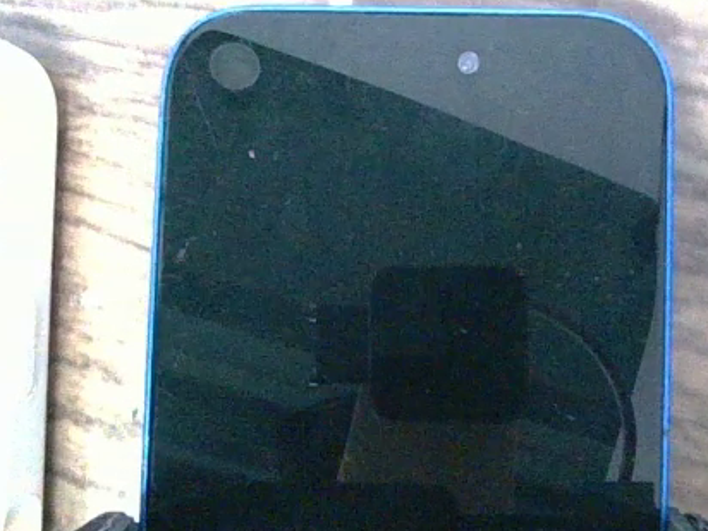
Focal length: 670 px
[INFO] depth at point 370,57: 98 mm
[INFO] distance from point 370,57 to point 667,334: 57 mm
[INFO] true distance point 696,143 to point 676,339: 29 mm
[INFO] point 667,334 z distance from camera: 88 mm
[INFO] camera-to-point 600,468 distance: 87 mm
